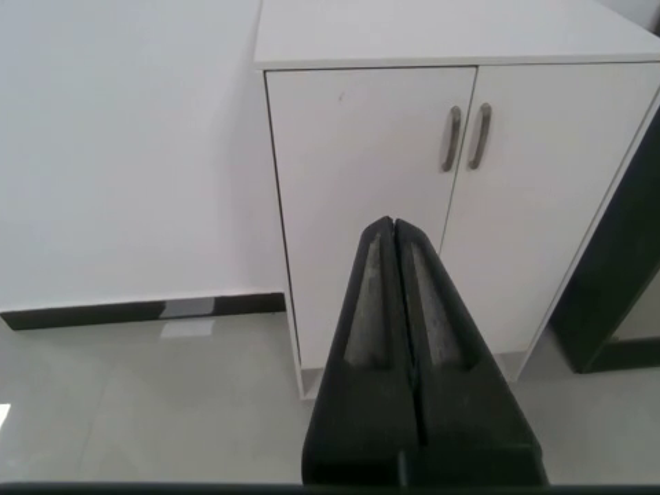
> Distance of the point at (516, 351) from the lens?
Approximately 92.8 centimeters.
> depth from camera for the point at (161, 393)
Approximately 99.7 centimeters.
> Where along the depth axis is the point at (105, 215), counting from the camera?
Approximately 91.2 centimeters.
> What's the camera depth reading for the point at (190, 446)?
Approximately 91.4 centimeters.
